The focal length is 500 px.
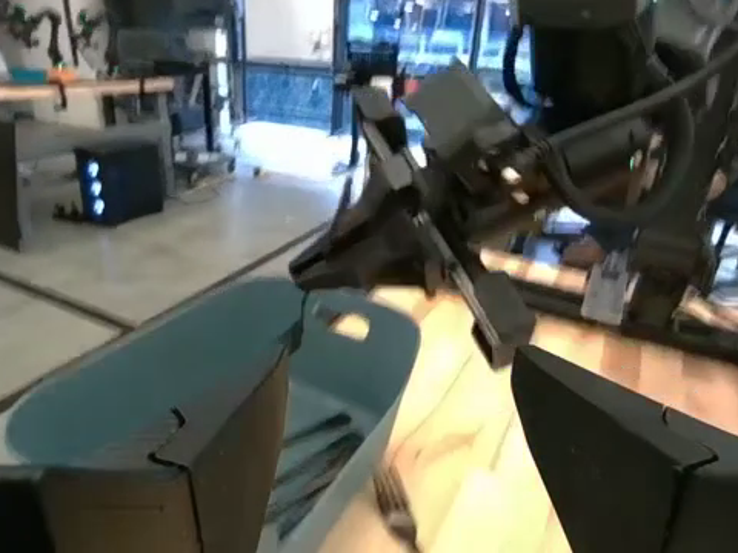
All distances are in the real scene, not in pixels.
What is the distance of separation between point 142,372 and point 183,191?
358.2cm

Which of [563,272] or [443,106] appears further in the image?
[563,272]

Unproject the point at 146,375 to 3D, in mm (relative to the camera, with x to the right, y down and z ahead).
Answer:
(-170, 76, 374)

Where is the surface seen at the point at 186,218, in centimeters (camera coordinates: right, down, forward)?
(-118.3, -37.3, 319.3)

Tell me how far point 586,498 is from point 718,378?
62.7 centimetres

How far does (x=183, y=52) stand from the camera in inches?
140.40

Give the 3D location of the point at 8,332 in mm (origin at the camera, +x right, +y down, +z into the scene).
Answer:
(-1441, 225, 1928)

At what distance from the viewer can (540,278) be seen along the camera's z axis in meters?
0.79

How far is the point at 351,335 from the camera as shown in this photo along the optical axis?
18.25 inches

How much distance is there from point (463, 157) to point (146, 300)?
2273 millimetres

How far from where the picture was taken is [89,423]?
334 mm

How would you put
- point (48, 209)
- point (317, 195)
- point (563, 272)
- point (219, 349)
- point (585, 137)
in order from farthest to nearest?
point (317, 195) > point (48, 209) > point (563, 272) > point (219, 349) > point (585, 137)

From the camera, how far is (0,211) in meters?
2.58

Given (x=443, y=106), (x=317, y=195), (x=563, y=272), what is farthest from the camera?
(x=317, y=195)

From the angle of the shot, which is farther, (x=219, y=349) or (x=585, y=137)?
(x=219, y=349)

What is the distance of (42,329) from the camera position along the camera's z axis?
1.97 m

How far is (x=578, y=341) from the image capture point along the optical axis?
63.4 cm

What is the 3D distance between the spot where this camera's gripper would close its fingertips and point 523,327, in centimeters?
13.2

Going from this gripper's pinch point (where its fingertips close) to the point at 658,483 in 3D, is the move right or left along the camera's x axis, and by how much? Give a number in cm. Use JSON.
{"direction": "right", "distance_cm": 2.9}

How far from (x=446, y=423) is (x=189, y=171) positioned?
3751mm

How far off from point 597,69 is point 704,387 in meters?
0.47

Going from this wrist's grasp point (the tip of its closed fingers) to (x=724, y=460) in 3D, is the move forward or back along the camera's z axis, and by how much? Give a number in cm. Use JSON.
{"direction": "back", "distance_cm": 5.0}

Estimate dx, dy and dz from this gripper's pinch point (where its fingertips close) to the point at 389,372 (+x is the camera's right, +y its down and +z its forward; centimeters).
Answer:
(1.1, 6.5, 33.3)

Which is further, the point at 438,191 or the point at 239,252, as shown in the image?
the point at 239,252

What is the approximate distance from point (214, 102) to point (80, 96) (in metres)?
1.62

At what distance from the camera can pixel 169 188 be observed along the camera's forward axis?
11.127ft

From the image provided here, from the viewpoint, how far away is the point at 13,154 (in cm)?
243.9
